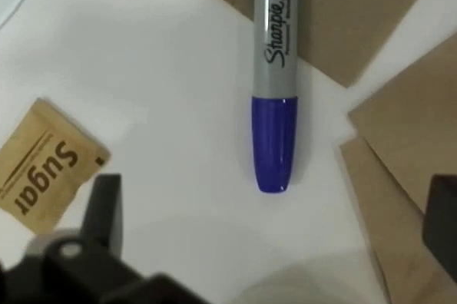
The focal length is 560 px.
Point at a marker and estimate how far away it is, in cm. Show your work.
Position in the image: (274, 44)
Opposite edges: (254, 52), (297, 53)
Size in pixels = sqrt((297 - 254)^2 + (53 - 52)^2) = 43 px
Real size ≈ 2.1 cm
Distance = focal length * real size / size in pixels = 560 * 2.1 / 43 = 27.3 cm
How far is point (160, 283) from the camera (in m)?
0.097
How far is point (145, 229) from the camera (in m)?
0.311
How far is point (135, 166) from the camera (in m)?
0.301
